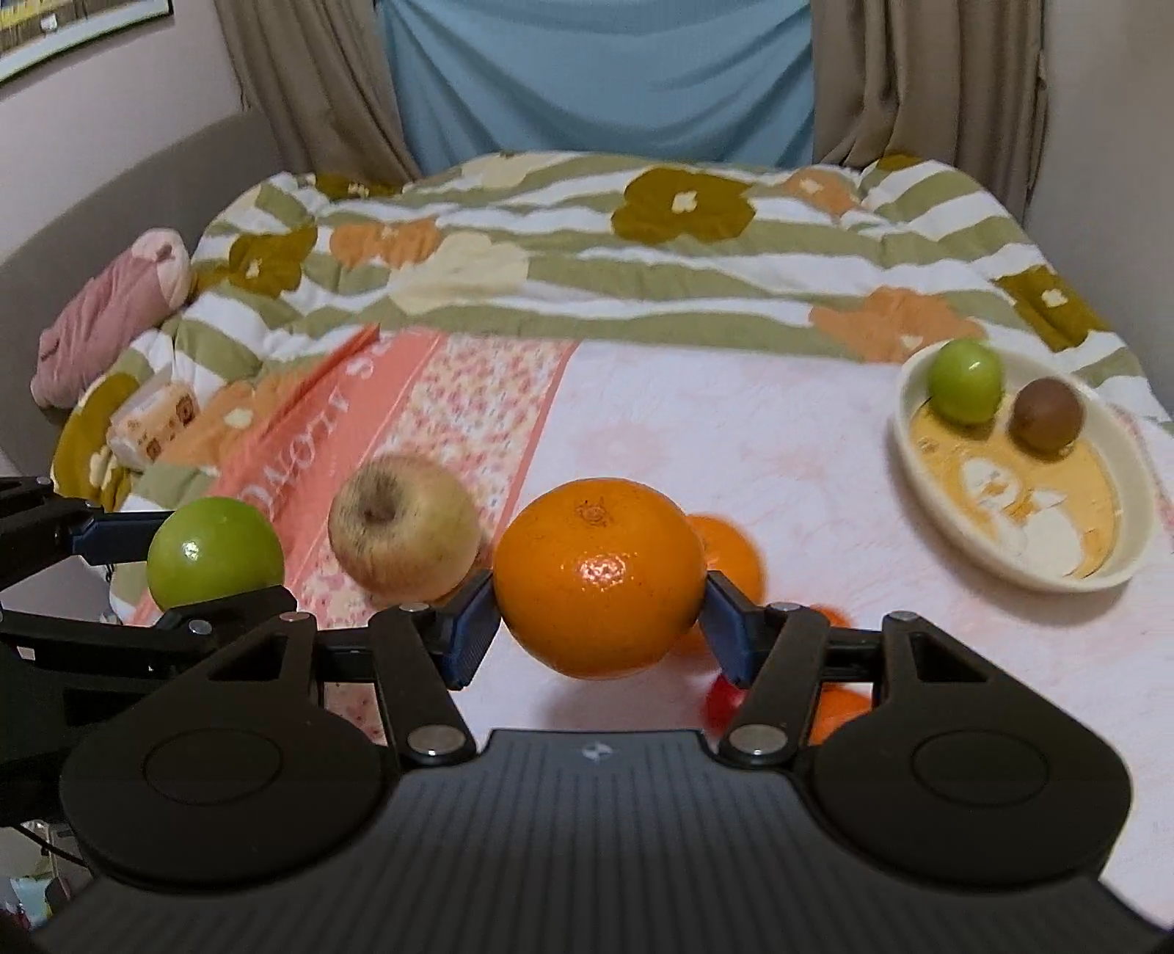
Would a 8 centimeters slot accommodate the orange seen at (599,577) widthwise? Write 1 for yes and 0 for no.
1

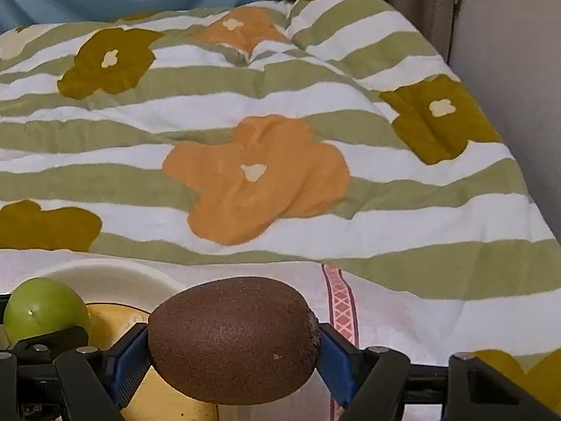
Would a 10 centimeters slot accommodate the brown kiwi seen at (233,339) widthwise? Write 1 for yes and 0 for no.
1

